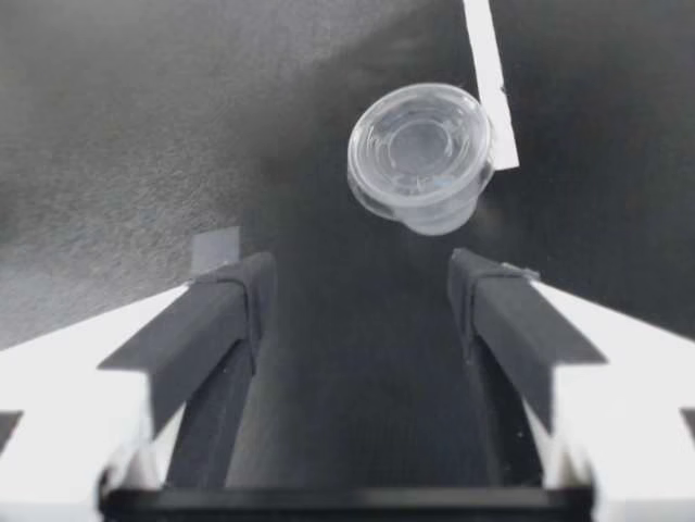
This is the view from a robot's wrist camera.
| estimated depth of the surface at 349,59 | 26.6 centimeters |
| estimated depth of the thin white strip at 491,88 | 24.1 centimeters |
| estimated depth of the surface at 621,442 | 5.8 centimeters |
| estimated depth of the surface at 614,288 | 19.8 centimeters |
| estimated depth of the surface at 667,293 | 19.3 centimeters |
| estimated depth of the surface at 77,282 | 25.5 centimeters |
